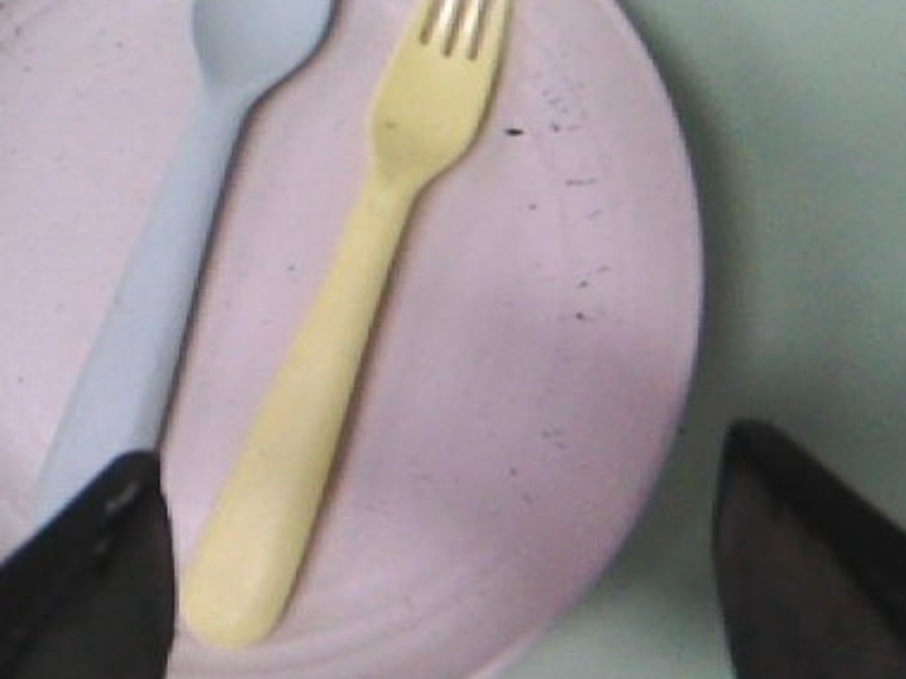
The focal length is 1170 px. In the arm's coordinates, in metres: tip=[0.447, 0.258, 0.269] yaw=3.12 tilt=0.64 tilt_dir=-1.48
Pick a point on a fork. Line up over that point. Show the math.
Fork: at (357, 280)
Where the gripper would land: (514, 530)
Offset right in the image ~ -0.033 m
Offset up in the image ~ 0.053 m
Image right, in the arm's axes = (cos(yaw), sin(yaw)) = (cos(3.12), sin(3.12)) = (-1.000, 0.022)
Image up, in the arm's axes = (-sin(yaw), cos(yaw)) = (-0.022, -1.000)
Move = offset right * image right + offset up * image up = -0.033 * (-1.000, 0.022) + 0.053 * (-0.022, -1.000) = (0.032, -0.054) m
Goal = tip + move = (0.447, 0.258) + (0.032, -0.054) = (0.479, 0.204) m
Distance to move = sqrt(0.032**2 + (-0.054)**2) = 0.063 m
Already lined up (within 0.02 m)? 0.063 >= 0.02, so no
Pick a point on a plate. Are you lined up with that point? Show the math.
Plate: at (560, 259)
Where the gripper would land: (514, 530)
Offset right in the image ~ 0.012 m
Offset up in the image ~ 0.058 m
Image right, in the arm's axes = (cos(yaw), sin(yaw)) = (cos(3.12), sin(3.12)) = (-1.000, 0.022)
Image up, in the arm's axes = (-sin(yaw), cos(yaw)) = (-0.022, -1.000)
Move = offset right * image right + offset up * image up = 0.012 * (-1.000, 0.022) + 0.058 * (-0.022, -1.000) = (-0.013, -0.058) m
Goal = tip + move = (0.447, 0.258) + (-0.013, -0.058) = (0.434, 0.200) m
Distance to move = sqrt((-0.013)**2 + (-0.058)**2) = 0.059 m
Lined up (within 0.02 m)? 0.059 >= 0.02, so no
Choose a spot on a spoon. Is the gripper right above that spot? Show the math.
Spoon: at (190, 187)
Where the gripper would land: (514, 530)
Offset right in the image ~ -0.070 m
Offset up in the image ~ 0.075 m
Image right, in the arm's axes = (cos(yaw), sin(yaw)) = (cos(3.12), sin(3.12)) = (-1.000, 0.022)
Image up, in the arm's axes = (-sin(yaw), cos(yaw)) = (-0.022, -1.000)
Move = offset right * image right + offset up * image up = -0.070 * (-1.000, 0.022) + 0.075 * (-0.022, -1.000) = (0.068, -0.077) m
Goal = tip + move = (0.447, 0.258) + (0.068, -0.077) = (0.515, 0.181) m
Distance to move = sqrt(0.068**2 + (-0.077)**2) = 0.103 m
Lined up (within 0.02 m)? 0.103 >= 0.02, so no
